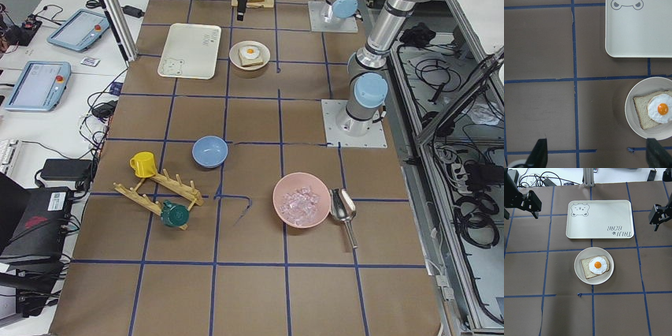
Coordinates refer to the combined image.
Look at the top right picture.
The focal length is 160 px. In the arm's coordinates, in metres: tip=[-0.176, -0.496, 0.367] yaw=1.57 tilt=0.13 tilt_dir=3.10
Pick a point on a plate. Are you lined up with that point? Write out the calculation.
Plate: at (658, 135)
Going straight down, the gripper lands at: (587, 103)
Error right in the image ~ 0.224 m
Error up in the image ~ -0.104 m
Image right, in the arm's axes = (cos(yaw), sin(yaw)) = (cos(1.57), sin(1.57)) = (0.001, 1.000)
Image up, in the arm's axes = (-sin(yaw), cos(yaw)) = (-1.000, 0.001)
Move = error right * image right + error up * image up = 0.224 * (0.001, 1.000) + (-0.104) * (-1.000, 0.001) = (0.104, 0.224) m
New position = tip + move = (-0.176, -0.496) + (0.104, 0.224) = (-0.072, -0.272) m
Distance to move = sqrt(0.104**2 + 0.224**2) = 0.247 m
Lined up (within 0.02 m)? 0.247 >= 0.02, so no
